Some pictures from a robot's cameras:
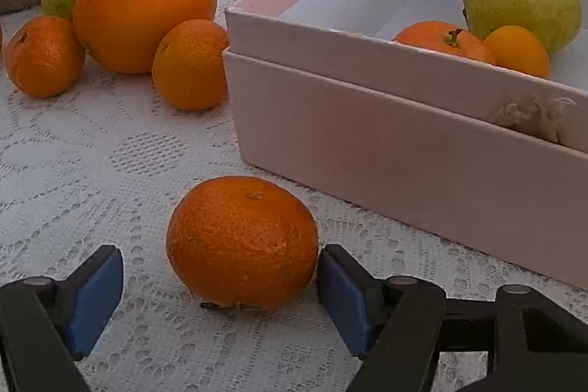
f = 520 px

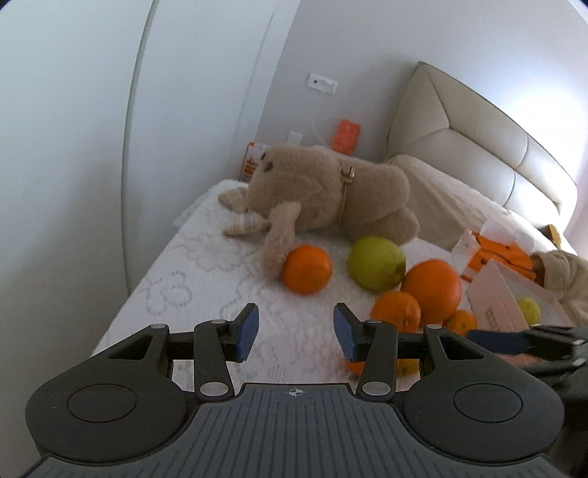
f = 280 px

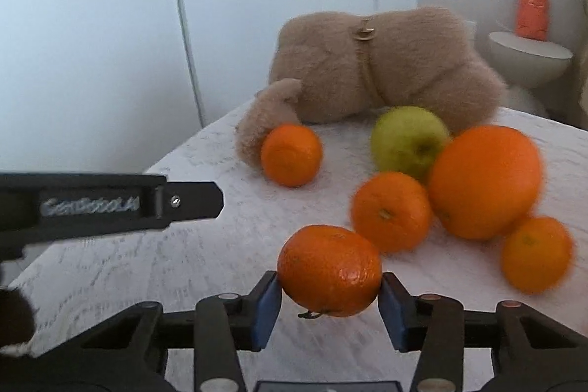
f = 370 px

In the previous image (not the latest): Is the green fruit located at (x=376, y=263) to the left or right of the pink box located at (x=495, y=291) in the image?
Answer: Left.
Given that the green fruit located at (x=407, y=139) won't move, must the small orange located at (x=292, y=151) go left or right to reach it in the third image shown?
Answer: Right.
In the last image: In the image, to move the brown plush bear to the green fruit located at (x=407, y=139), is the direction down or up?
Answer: Down.
